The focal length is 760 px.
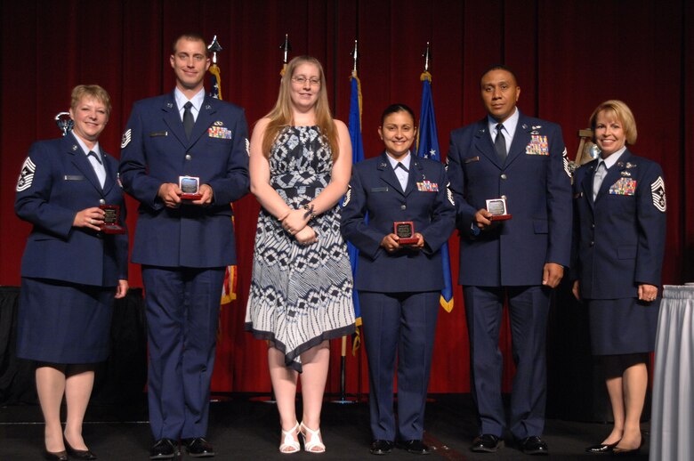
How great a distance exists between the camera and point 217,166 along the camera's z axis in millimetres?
3391

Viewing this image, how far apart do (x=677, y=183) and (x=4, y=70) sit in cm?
557

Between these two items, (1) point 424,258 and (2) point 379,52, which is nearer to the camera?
(1) point 424,258

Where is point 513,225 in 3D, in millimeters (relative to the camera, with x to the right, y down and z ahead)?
(787, -23, 3590)

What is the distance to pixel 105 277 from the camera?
3.40 m

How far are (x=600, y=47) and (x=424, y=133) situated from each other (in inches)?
79.8

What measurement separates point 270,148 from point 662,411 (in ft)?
6.39

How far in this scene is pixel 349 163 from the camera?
3.56 m

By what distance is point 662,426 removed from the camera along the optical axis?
2623mm

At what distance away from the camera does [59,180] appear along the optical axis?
3.38m

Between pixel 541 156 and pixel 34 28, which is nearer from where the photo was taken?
pixel 541 156

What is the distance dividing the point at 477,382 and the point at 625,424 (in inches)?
28.8

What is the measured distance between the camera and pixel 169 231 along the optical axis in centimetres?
329

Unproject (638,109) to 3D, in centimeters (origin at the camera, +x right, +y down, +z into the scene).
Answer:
(242, -101, 631)

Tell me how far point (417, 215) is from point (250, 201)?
8.75 ft

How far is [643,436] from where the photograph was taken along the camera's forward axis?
3922 millimetres

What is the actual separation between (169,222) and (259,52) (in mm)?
3133

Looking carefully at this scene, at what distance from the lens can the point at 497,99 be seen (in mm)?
3643

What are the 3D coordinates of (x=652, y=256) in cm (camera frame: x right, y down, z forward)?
(142, 12, 354)

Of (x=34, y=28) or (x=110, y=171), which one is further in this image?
(x=34, y=28)

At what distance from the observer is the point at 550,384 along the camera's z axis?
4.73 metres
